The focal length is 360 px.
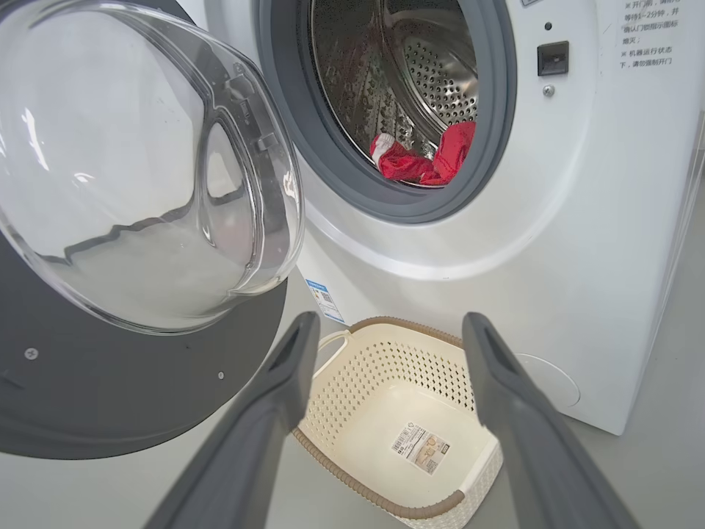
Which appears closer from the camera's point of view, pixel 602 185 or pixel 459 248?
pixel 602 185

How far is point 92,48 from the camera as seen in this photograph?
273mm

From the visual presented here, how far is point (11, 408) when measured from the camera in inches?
8.62

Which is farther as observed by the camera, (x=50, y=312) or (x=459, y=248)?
(x=459, y=248)

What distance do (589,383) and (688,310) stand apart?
0.346m

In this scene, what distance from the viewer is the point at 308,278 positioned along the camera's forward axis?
30.06 inches

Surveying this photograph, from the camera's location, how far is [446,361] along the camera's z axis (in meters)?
0.538

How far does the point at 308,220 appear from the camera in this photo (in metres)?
0.622

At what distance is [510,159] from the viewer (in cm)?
34.0

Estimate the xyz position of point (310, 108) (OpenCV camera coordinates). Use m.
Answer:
(-0.060, -0.224, 0.545)

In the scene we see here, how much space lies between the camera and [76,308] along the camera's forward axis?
260 mm

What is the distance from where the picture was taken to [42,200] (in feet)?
0.781

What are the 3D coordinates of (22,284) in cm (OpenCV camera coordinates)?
(-20.4, 1.3, 23.1)

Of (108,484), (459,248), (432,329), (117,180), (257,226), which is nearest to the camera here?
(117,180)

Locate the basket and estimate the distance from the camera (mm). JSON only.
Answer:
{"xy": [358, 353], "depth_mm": 610}

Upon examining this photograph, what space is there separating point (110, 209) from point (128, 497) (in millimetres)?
655

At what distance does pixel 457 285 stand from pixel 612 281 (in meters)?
0.181

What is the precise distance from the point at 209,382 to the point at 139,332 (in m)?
0.093
